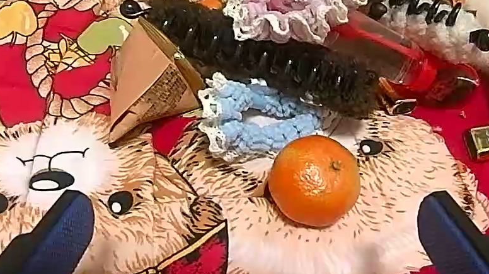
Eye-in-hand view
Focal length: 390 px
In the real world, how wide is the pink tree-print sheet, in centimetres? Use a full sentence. I'd need a view that shows the pink tree-print sheet, and this one doesn't.
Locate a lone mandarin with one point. x=314, y=180
